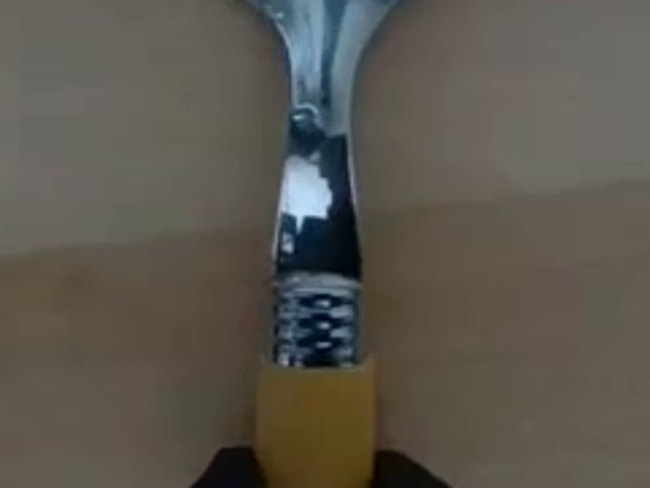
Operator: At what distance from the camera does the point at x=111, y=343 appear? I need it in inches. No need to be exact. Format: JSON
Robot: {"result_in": 4}
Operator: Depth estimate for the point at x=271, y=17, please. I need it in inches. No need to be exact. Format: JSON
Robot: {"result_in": 4}
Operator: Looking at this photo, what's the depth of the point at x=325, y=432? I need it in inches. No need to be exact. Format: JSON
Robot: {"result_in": 4}
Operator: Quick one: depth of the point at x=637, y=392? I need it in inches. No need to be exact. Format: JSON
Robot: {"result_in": 4}
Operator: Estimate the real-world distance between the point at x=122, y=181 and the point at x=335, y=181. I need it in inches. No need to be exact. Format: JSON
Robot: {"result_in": 1}
